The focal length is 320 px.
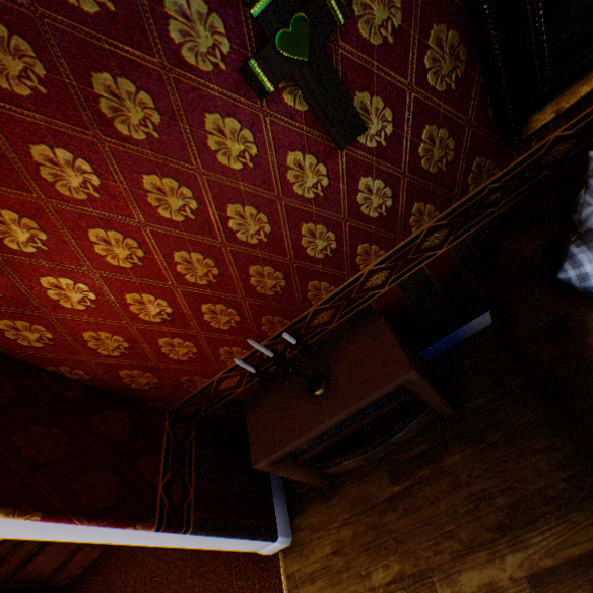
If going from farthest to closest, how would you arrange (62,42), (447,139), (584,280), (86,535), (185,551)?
1. (185,551)
2. (86,535)
3. (447,139)
4. (584,280)
5. (62,42)

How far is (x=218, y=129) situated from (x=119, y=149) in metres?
0.39

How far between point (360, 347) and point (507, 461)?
3.82 feet

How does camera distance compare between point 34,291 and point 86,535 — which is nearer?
point 34,291

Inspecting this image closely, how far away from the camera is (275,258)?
5.68 ft

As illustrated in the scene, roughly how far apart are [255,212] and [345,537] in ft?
7.76

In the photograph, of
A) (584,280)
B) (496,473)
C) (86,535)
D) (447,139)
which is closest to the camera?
(584,280)

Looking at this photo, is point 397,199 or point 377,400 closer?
point 397,199

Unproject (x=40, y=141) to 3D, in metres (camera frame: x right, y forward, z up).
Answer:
(-0.93, 1.20, 0.56)

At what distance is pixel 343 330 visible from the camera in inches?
87.5

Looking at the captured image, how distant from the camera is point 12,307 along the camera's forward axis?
160cm

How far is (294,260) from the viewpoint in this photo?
1.77 meters

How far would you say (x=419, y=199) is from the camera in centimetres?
168

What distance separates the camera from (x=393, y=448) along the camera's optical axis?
2.36 m

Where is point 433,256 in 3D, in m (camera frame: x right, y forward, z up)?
(0.84, 1.96, 0.25)

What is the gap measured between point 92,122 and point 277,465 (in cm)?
211

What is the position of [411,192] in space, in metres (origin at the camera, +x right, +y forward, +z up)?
(0.60, 1.65, 0.54)

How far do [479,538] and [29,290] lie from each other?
2.78m

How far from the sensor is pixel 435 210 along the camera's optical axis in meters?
1.75

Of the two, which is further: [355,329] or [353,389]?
[355,329]

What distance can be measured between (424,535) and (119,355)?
7.27 ft

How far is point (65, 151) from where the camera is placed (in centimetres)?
123

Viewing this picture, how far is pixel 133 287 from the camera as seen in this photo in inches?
65.6
